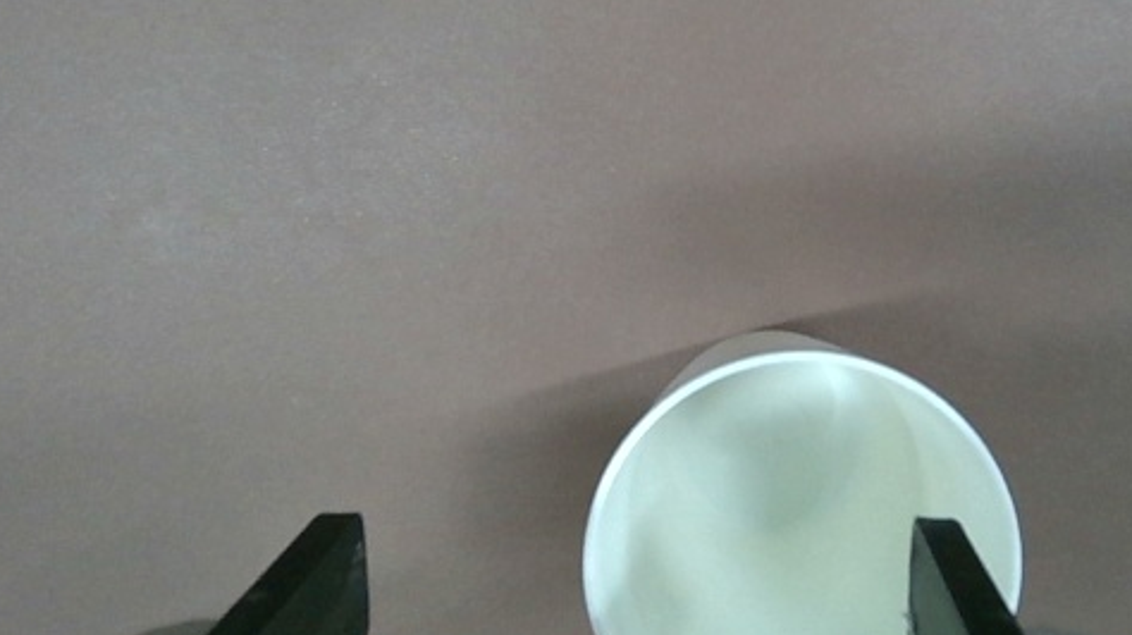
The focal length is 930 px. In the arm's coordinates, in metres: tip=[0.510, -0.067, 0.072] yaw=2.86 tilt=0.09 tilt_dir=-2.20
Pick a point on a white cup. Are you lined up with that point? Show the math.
White cup: at (760, 500)
Spot straight below the gripper: (645, 487)
Offset right in the image ~ 0.030 m
Offset up in the image ~ -0.012 m
Image right, in the arm's axes = (cos(yaw), sin(yaw)) = (cos(2.86), sin(2.86)) = (-0.961, 0.278)
Image up, in the arm's axes = (-sin(yaw), cos(yaw)) = (-0.278, -0.961)
Move = offset right * image right + offset up * image up = 0.030 * (-0.961, 0.278) + (-0.012) * (-0.278, -0.961) = (-0.025, 0.020) m
New position = tip + move = (0.510, -0.067) + (-0.025, 0.020) = (0.485, -0.047) m
Distance to move = sqrt((-0.025)**2 + 0.020**2) = 0.032 m
Lined up (within 0.02 m)? 0.032 >= 0.02, so no
